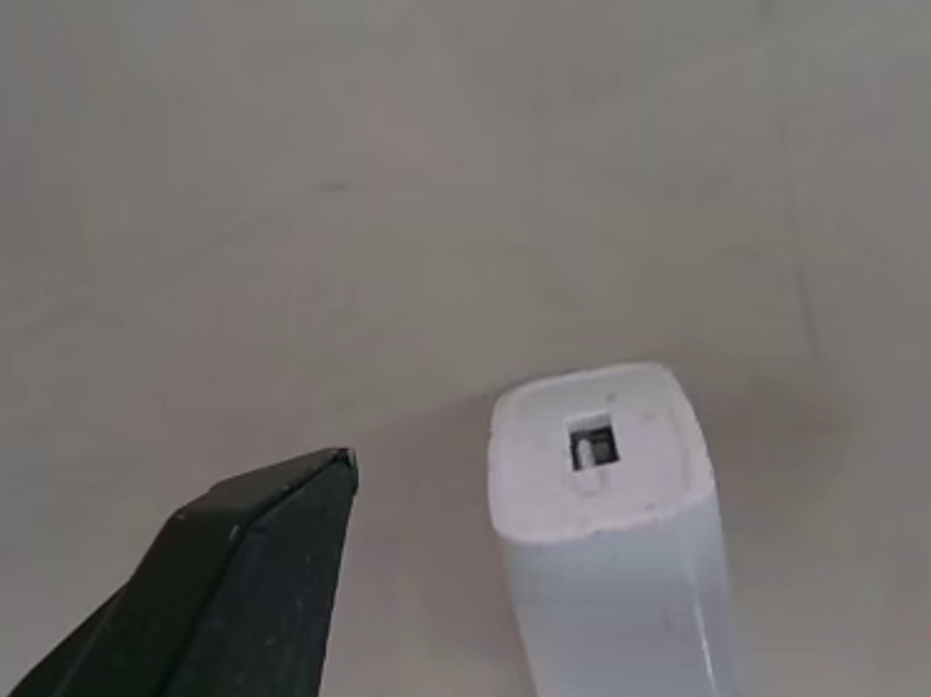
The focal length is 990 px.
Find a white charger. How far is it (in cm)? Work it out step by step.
Location: (626, 603)
Endpoints: (522, 643), (728, 594)
Size in pixels = sqrt((728 - 522)^2 + (643 - 594)^2) = 212 px
Physical size: about 2.1 cm
Depth = focal length * physical size / size in pixels = 990 * 2.1 / 212 = 9.8 cm
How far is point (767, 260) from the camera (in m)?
0.113
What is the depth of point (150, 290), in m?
0.108
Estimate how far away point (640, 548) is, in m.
0.091
